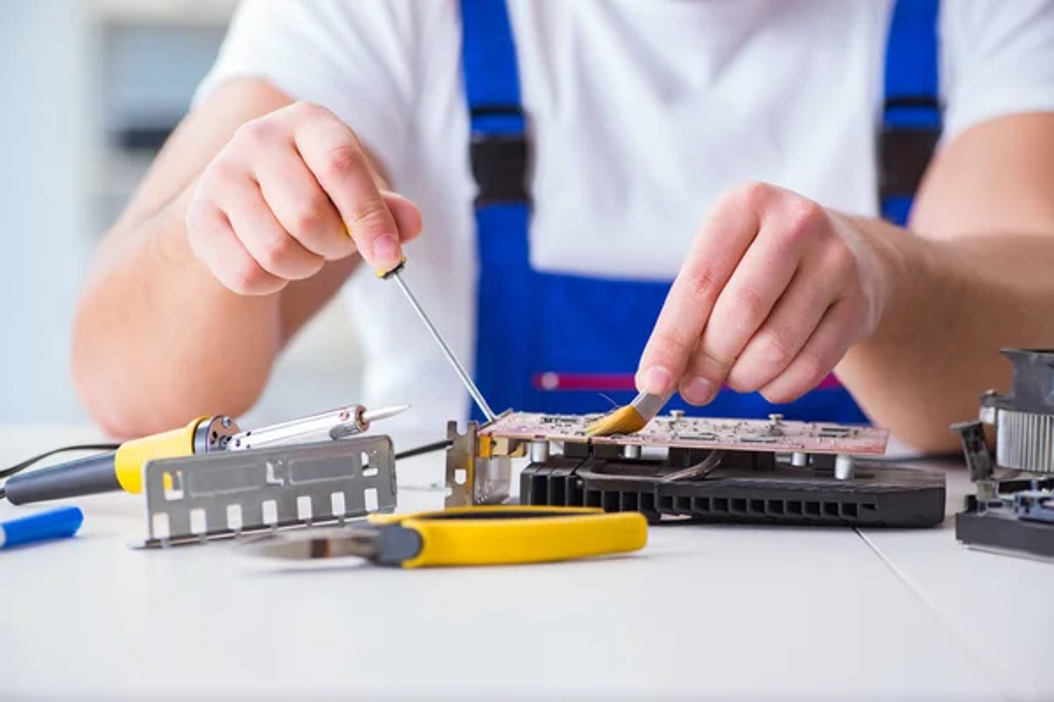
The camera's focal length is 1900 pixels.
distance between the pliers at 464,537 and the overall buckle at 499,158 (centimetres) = 56.8
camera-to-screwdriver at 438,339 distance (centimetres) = 85.1
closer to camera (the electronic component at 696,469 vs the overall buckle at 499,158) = electronic component
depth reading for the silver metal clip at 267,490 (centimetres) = 73.2
